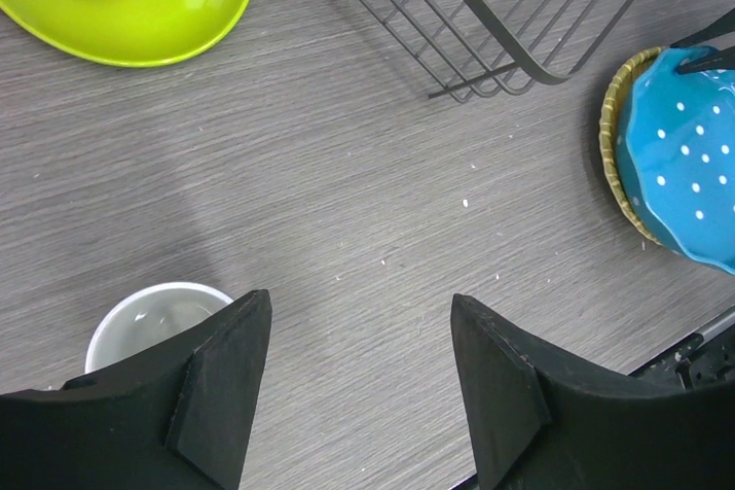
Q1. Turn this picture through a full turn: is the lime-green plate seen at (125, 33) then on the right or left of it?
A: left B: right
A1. A

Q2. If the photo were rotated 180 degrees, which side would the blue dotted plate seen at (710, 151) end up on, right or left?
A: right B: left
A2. B

